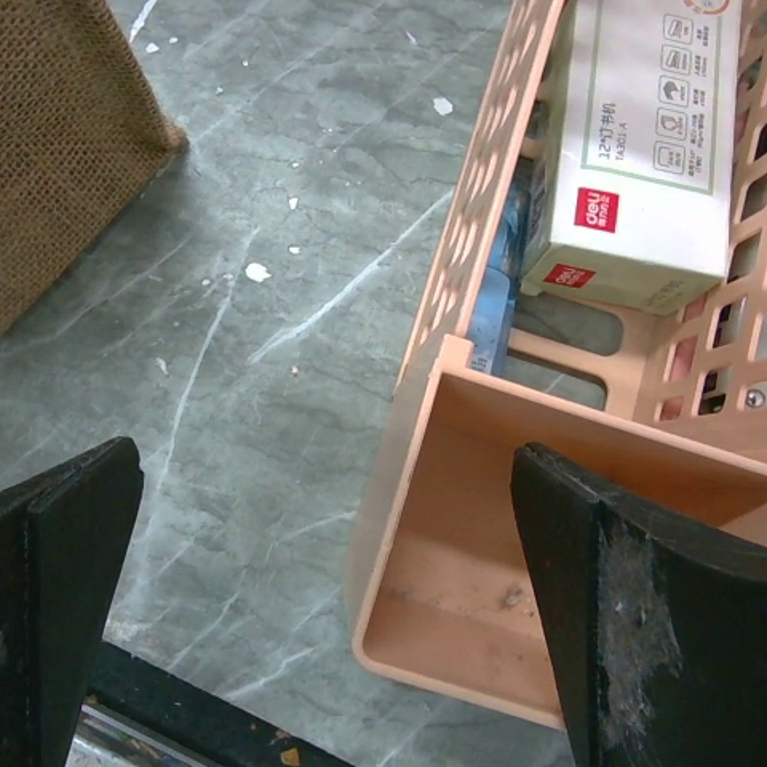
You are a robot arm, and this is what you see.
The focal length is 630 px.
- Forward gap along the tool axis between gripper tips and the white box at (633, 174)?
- 8.5cm.
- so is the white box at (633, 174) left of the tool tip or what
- No
